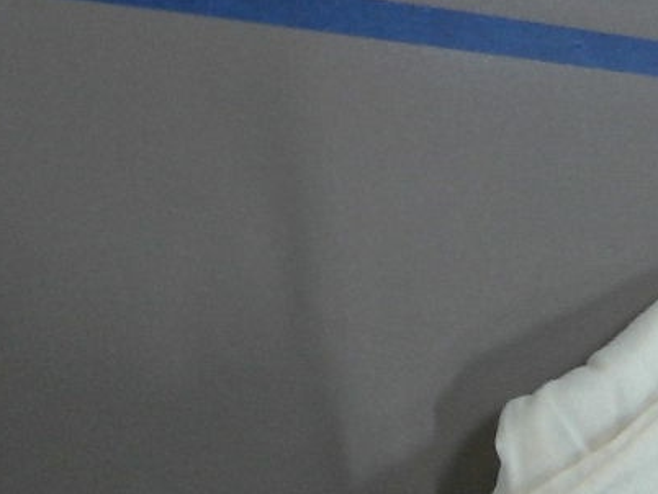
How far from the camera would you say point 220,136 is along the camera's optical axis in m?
0.17

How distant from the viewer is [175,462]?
0.16m

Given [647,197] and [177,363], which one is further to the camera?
[647,197]

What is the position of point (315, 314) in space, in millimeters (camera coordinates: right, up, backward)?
(-3, -15, -167)

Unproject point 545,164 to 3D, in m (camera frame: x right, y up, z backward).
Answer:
(0.053, 0.020, -0.181)

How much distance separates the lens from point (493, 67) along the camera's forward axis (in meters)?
0.18

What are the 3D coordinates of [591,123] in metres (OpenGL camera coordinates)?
(0.066, 0.031, -0.185)

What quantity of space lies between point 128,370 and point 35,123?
53 millimetres

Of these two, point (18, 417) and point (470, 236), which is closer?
point (18, 417)

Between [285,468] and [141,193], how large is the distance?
2.55 inches

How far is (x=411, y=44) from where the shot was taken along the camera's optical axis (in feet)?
0.58

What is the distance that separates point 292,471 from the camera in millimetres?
164

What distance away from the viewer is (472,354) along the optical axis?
0.17 m

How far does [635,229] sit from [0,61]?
149 millimetres

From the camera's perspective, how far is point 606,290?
0.18 meters

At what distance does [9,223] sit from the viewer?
0.16 meters

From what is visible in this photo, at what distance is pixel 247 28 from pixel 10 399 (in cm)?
9.0

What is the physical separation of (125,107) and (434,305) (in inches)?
3.13

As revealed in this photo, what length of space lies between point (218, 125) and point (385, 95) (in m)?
0.04

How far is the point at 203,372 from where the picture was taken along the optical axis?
16.2 cm
